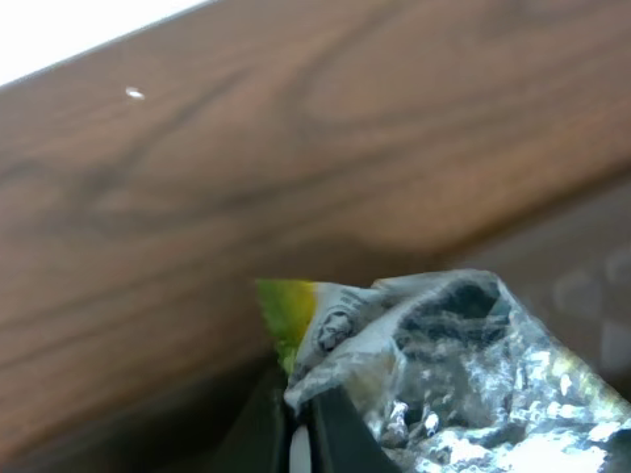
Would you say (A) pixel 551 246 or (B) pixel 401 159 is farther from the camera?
(B) pixel 401 159

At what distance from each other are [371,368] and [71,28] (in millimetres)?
213

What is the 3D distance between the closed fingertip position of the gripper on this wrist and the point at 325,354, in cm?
1.0

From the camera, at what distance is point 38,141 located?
18.1 cm

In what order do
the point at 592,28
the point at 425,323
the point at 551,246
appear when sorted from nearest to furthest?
the point at 425,323
the point at 551,246
the point at 592,28

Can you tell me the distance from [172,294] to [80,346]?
0.03 metres

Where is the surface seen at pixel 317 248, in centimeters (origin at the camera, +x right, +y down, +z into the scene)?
(0.0, 0.4, 14.0)

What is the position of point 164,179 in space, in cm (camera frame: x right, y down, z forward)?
(-5.8, -2.2, 16.2)

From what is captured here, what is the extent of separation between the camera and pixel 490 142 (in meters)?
0.16

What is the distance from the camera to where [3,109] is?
19.5 centimetres

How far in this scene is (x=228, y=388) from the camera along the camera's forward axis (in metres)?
0.12

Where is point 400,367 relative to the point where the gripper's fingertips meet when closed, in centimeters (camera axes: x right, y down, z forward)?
(2.3, -0.5, 0.1)

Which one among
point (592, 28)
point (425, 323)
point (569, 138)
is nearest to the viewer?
point (425, 323)

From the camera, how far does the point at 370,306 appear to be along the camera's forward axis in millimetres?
105

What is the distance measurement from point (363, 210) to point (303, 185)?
0.079ft

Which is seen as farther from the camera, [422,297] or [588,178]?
[588,178]

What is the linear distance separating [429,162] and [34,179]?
0.16 metres

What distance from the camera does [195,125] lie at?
176 millimetres

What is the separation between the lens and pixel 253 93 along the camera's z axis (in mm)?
182

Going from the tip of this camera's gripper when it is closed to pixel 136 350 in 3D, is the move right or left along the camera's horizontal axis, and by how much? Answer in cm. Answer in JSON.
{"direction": "left", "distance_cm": 5.1}

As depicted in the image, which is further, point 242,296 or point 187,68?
point 187,68

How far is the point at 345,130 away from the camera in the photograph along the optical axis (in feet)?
0.54

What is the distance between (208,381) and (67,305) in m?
0.06

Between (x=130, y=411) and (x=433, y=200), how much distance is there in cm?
11.4

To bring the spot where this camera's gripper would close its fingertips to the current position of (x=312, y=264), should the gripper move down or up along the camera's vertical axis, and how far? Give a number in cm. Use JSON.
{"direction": "up", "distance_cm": 2.5}

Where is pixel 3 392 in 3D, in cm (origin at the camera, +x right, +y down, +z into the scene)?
(-9.5, 4.8, 12.5)

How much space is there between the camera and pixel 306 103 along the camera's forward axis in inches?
6.93
